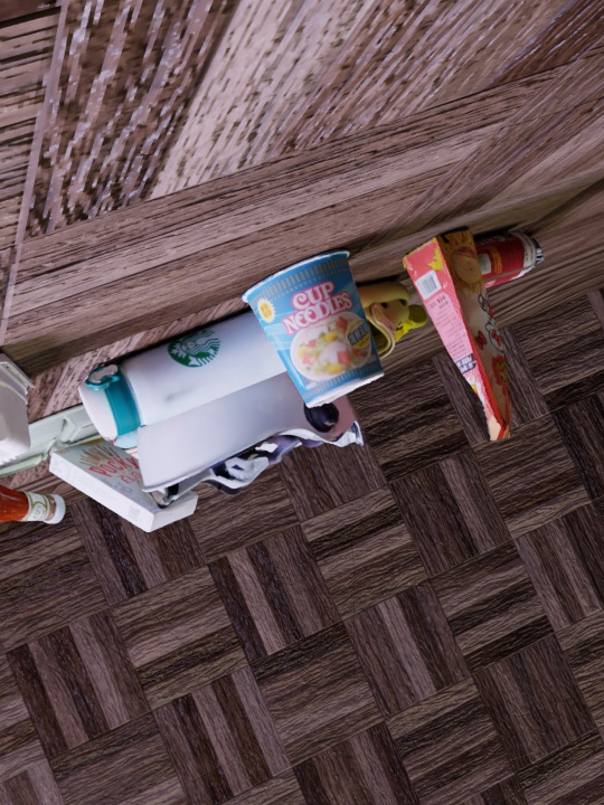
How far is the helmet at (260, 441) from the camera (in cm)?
107.6
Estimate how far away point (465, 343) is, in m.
0.97
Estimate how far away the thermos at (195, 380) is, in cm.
93.8
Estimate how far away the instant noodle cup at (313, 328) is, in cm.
86.2
